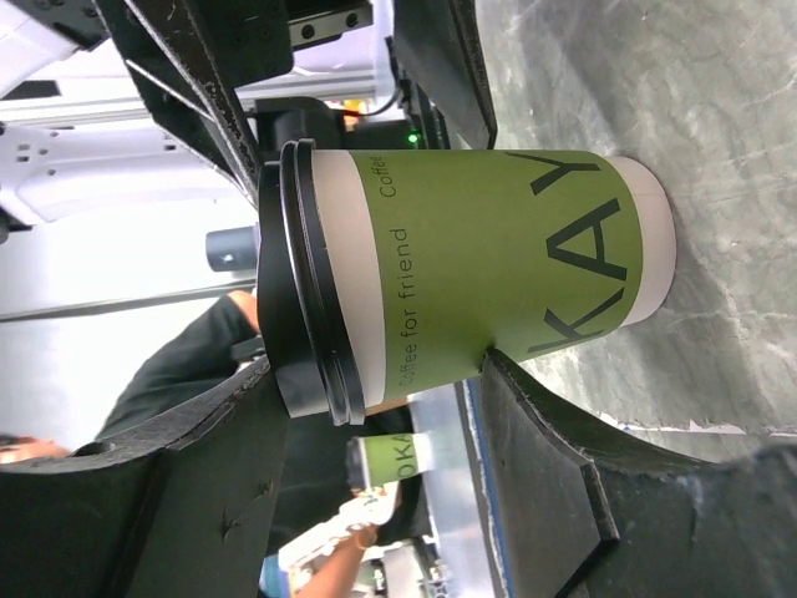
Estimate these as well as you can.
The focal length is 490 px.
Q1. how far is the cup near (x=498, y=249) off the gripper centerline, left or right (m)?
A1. It's 0.029 metres right.

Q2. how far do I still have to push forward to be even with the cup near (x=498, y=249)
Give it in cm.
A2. 1.2 centimetres or so.

